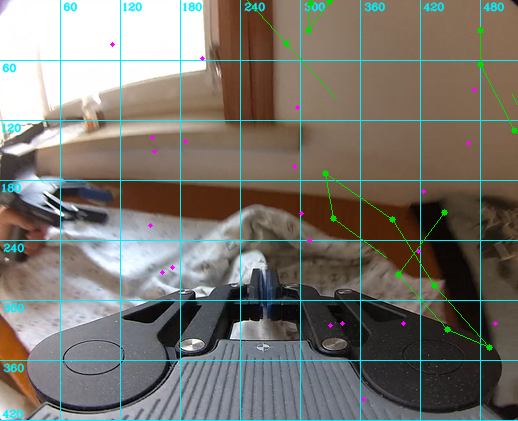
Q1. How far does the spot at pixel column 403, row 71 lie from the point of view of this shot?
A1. Approx. 9.4 in

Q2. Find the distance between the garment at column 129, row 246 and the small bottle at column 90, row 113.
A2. Approx. 13.3 in

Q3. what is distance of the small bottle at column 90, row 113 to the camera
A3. Approx. 15.0 in

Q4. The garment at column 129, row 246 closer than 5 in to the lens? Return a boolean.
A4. False

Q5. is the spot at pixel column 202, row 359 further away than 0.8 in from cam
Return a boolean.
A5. True

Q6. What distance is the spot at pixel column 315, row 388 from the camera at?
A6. Approx. 1.5 in

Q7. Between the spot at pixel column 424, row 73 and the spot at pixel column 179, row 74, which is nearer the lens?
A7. The spot at pixel column 424, row 73

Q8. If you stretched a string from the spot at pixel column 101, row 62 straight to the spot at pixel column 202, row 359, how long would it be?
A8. Approx. 25.1 in

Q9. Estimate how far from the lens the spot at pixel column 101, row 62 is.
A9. Approx. 15.5 in

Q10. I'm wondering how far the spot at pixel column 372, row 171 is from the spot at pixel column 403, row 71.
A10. Approx. 6.1 in

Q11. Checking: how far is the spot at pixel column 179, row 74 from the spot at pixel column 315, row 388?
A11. Approx. 18.9 in

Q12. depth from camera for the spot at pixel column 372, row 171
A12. Approx. 12.9 in

